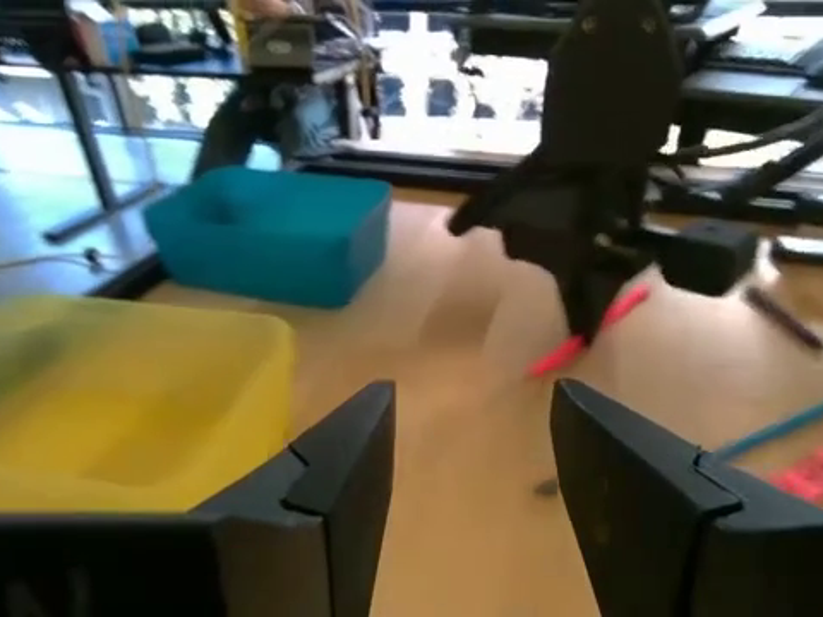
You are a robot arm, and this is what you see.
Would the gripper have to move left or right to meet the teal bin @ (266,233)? Left
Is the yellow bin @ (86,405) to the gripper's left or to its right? Left
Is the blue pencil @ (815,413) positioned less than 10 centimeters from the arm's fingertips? No
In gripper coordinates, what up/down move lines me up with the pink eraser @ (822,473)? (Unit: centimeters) Down: 12.8 centimeters
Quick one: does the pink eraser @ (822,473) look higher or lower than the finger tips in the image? Lower
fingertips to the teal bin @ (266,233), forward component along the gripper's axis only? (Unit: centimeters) 33.8 centimeters
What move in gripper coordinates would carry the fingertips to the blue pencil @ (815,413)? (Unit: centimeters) Right: 23.4 centimeters, then down: 12.1 centimeters, then forward: 20.8 centimeters
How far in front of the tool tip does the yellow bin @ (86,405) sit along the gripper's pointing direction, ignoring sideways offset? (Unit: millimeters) 215 millimeters
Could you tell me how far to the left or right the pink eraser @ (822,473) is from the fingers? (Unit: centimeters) Right: 20.5 centimeters
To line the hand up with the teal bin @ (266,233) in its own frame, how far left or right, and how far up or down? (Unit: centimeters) Left: 13.7 centimeters, then down: 3.4 centimeters
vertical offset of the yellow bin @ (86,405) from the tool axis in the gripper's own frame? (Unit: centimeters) Down: 11.9 centimeters
